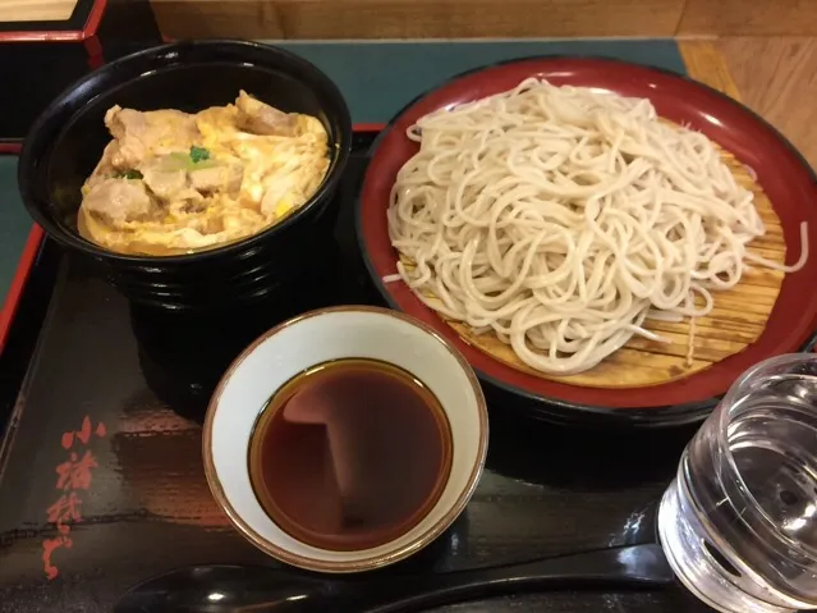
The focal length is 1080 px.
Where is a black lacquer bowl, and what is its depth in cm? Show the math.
Pixel: (187, 90)
Endpoints: (21, 156), (340, 174)
Size in pixels = sqrt((340 - 21)^2 + (174 - 156)^2) = 320 px
Actual size: about 13.4 cm
Distance = focal length * actual size / size in pixels = 1080 * 13.4 / 320 = 45.2 cm
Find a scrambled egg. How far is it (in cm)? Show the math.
Pixel: (201, 177)
Endpoints: (81, 207), (326, 146)
Size in pixels = sqrt((326 - 81)^2 + (207 - 146)^2) = 252 px
Actual size: about 10.6 cm
Distance = focal length * actual size / size in pixels = 1080 * 10.6 / 252 = 45.4 cm
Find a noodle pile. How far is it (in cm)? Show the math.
Pixel: (568, 222)
Endpoints: (391, 206), (806, 241)
Size in pixels = sqrt((806 - 391)^2 + (241 - 206)^2) = 416 px
Actual size: about 18.1 cm
Distance = focal length * actual size / size in pixels = 1080 * 18.1 / 416 = 47.0 cm
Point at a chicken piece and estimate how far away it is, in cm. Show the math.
Pixel: (148, 133)
Endpoints: (114, 137), (197, 129)
Size in pixels = sqrt((197 - 114)^2 + (137 - 129)^2) = 83 px
Actual size: about 3.6 cm
Distance = focal length * actual size / size in pixels = 1080 * 3.6 / 83 = 46.8 cm
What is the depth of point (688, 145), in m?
0.494
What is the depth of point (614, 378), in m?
0.432
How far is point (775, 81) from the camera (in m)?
0.628
